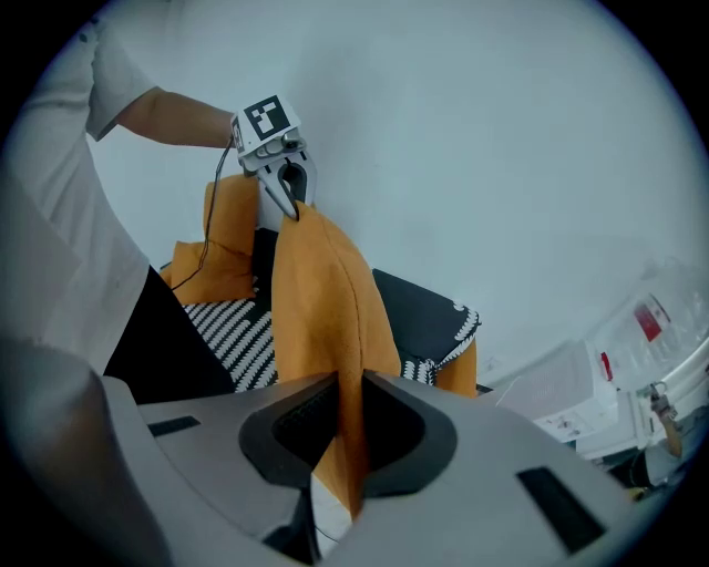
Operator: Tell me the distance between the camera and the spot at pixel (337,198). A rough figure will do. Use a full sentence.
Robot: Along the camera's viewing axis, the spot at pixel (337,198) is 593 millimeters out.
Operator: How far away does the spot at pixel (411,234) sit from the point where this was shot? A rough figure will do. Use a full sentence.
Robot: Measured from the camera, the spot at pixel (411,234) is 557 millimeters away.
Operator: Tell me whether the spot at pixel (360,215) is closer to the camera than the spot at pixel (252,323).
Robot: Yes.
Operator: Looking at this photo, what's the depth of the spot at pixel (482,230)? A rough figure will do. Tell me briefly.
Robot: The depth of the spot at pixel (482,230) is 435 millimeters.
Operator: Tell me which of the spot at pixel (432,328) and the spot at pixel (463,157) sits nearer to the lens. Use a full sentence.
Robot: In this photo, of the spot at pixel (432,328) and the spot at pixel (463,157), the one closer to the camera is the spot at pixel (463,157).
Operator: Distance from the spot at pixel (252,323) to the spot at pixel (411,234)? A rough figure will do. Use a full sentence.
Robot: A string stretched from the spot at pixel (411,234) to the spot at pixel (252,323) would measure 810 millimeters.
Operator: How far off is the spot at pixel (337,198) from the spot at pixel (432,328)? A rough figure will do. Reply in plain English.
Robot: Straight-line distance, the spot at pixel (432,328) to the spot at pixel (337,198): 646 millimeters.
